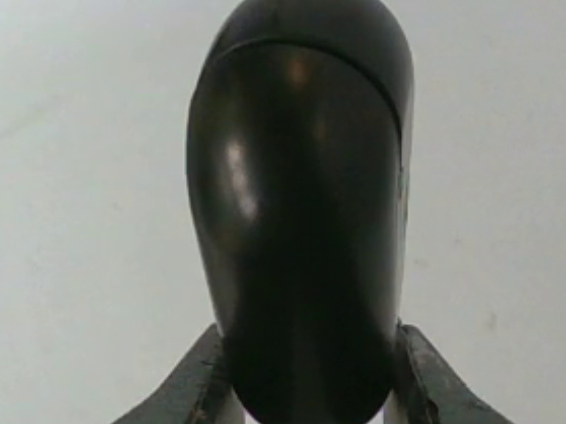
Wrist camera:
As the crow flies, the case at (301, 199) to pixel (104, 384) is 311 mm.
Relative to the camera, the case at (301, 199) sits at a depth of 92 mm.
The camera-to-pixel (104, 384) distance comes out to 383 mm.
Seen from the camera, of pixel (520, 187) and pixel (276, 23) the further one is pixel (520, 187).
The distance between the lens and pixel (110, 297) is 388 mm.
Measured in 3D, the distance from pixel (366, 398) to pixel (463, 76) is 276 mm.
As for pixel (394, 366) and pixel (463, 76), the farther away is pixel (463, 76).
